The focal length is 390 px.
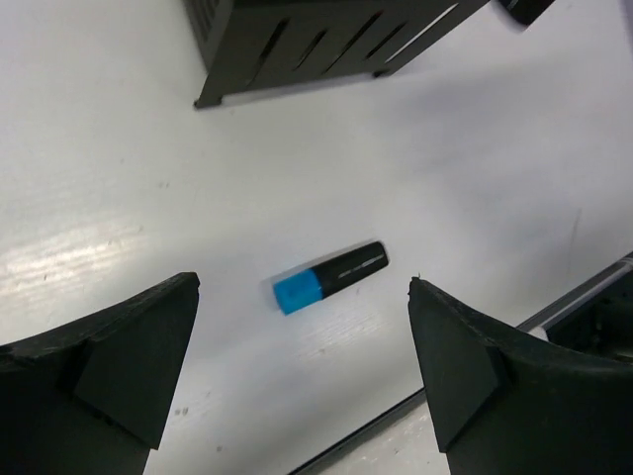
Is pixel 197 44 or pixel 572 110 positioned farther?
pixel 572 110

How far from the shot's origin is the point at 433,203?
0.377 m

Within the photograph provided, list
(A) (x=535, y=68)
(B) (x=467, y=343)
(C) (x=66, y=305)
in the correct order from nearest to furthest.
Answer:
(B) (x=467, y=343) < (C) (x=66, y=305) < (A) (x=535, y=68)

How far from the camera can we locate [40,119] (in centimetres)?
24.5

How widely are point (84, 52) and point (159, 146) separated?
0.076 metres

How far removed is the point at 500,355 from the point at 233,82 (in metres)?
0.240

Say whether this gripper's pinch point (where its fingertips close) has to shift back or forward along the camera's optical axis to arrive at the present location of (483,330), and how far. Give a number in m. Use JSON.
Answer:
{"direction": "back", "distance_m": 0.059}

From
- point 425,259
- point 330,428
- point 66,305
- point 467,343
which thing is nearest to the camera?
point 467,343

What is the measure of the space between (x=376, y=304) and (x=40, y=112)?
0.285m

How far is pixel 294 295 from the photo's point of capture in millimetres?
293

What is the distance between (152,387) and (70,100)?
22.7 cm

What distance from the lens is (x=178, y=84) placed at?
283 mm

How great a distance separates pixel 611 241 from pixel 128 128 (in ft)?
1.866

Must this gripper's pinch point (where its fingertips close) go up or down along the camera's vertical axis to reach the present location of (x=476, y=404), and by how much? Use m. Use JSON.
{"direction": "down", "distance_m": 0.019}

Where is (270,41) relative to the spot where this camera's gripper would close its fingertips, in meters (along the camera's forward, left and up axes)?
(0.066, 0.020, 0.128)

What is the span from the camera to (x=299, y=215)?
0.317 meters

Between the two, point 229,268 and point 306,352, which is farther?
point 306,352

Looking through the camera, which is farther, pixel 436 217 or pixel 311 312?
pixel 436 217

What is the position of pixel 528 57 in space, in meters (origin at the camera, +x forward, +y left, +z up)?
(0.452, -0.249, 0.215)

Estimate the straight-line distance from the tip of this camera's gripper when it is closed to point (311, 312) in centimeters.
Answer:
17.1

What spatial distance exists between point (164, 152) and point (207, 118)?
4.2 centimetres

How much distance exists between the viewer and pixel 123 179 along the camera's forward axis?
0.865 feet

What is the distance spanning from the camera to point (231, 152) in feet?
0.973

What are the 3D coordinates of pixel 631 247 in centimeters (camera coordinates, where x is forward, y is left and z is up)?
(51.7, -42.4, -0.9)

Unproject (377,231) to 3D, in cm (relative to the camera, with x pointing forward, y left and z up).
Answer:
(34.8, -5.4, 0.9)

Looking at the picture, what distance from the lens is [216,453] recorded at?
0.912 ft

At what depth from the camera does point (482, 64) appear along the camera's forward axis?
0.418m
